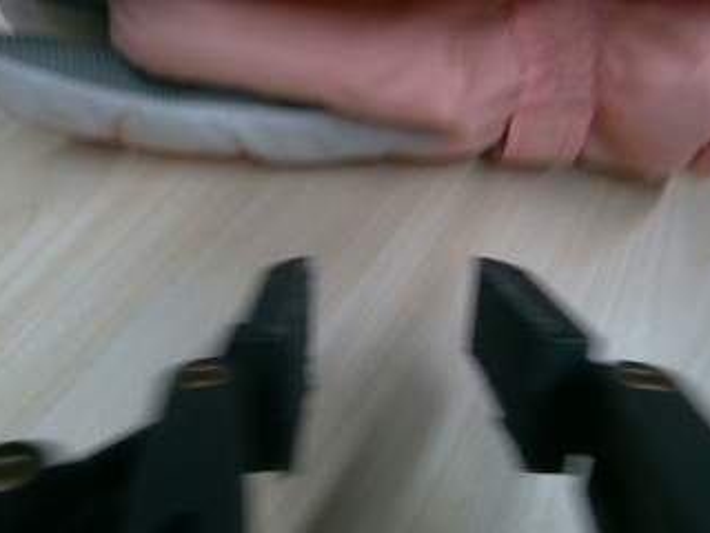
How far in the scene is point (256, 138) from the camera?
13.4cm

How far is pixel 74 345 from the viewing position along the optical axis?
0.12m

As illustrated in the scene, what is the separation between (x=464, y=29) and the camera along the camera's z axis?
0.12 meters

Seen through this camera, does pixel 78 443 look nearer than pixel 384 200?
Yes

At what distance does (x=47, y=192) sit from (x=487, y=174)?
132 mm

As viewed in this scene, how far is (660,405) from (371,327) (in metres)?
0.07

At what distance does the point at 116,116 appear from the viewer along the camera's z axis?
12.4 centimetres

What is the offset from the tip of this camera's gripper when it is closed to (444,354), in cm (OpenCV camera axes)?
(1.4, 1.5, 1.1)

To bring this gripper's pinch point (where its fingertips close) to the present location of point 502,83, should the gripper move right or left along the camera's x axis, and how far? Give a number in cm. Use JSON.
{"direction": "right", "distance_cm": 3.0}

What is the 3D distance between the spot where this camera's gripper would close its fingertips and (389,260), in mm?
24

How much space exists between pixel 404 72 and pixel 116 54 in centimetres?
7.6

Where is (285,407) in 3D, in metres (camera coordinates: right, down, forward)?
(-0.011, 0.022, 0.075)

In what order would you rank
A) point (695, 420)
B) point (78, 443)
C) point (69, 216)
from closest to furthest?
point (695, 420)
point (78, 443)
point (69, 216)

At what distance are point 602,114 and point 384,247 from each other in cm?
6.9

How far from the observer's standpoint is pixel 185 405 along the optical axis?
62 mm

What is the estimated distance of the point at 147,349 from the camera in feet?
0.39

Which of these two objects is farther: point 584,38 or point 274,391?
point 584,38

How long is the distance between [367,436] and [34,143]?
0.436 ft

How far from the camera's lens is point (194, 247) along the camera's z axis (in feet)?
0.44

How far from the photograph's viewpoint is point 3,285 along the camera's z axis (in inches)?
4.92

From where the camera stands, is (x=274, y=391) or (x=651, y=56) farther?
(x=651, y=56)

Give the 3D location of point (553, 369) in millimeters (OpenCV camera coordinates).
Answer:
(29, 15, 70)

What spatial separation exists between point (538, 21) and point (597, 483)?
0.359 ft

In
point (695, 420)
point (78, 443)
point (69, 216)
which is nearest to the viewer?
point (695, 420)

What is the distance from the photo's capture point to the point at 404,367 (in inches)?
4.80

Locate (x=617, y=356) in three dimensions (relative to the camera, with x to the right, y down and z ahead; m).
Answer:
(0.069, 0.024, 0.127)

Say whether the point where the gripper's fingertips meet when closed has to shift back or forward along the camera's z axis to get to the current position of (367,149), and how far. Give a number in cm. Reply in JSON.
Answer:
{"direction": "forward", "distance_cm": 2.6}
